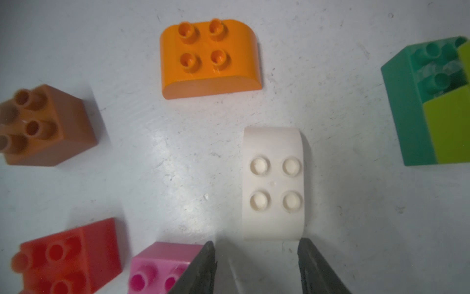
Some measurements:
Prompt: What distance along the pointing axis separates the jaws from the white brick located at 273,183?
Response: 0.8cm.

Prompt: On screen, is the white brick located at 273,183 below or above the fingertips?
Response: Above.

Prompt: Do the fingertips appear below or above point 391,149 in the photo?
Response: Below.

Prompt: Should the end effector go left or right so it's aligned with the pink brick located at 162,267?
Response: Left.

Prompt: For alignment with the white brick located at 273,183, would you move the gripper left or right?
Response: Right.

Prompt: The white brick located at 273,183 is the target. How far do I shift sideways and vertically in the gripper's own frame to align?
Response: 1.1cm right, then 3.6cm up.

